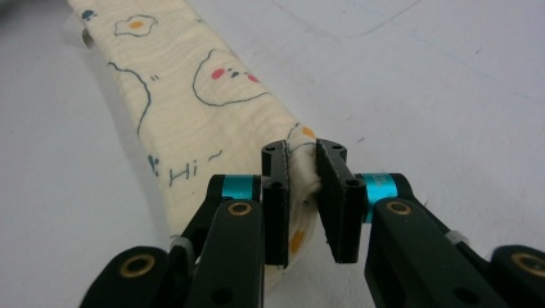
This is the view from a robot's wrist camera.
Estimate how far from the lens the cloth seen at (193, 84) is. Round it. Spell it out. Sixteen centimetres
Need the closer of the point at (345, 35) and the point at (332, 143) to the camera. The point at (332, 143)
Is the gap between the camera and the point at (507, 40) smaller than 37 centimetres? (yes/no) Yes
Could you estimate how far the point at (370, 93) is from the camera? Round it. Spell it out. Sixteen centimetres
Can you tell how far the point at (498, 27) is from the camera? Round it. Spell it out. Sixteen centimetres
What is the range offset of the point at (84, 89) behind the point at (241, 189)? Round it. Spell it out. Thirteen centimetres
